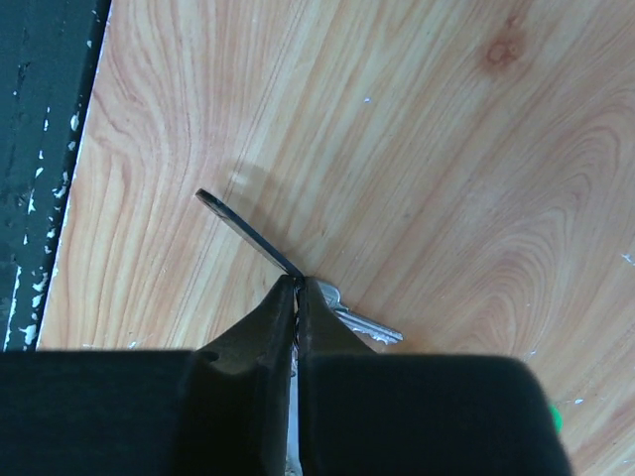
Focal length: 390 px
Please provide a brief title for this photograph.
Dark Gripper and Metal Items on Wood

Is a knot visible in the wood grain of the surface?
Yes, a knot is visible in the wood grain.

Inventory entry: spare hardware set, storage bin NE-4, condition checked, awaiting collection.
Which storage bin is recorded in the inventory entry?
NE-4

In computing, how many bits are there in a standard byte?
Eight bits

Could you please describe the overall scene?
A pair of dark gripper fingers extends from the bottom of the view over a light brown surface with visible wood grain. Slender metallic items lie at the fingertips, one of them silver and another appearing as a thin dark strip. A dark edge with pale, chipped-looking flecks runs along the left side.

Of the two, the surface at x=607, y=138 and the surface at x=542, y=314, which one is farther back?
the surface at x=542, y=314

